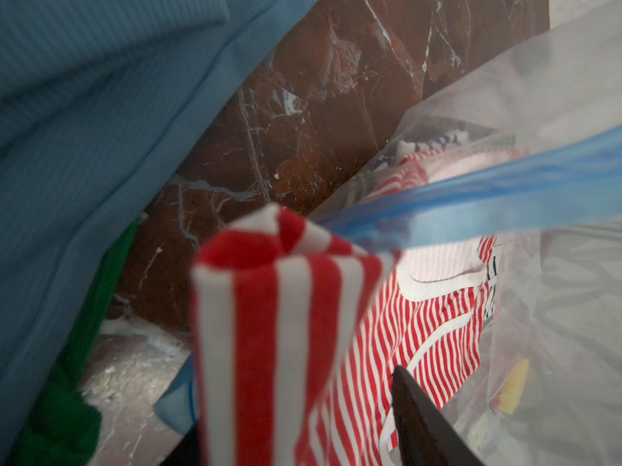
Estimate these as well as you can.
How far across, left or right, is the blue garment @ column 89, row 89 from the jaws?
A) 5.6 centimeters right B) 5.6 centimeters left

B)

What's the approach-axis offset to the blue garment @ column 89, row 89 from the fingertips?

0.9 centimeters

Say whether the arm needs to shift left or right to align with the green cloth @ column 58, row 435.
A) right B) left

B)

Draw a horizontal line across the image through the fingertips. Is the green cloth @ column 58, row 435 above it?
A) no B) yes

A)

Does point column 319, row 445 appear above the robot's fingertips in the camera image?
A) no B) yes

A)

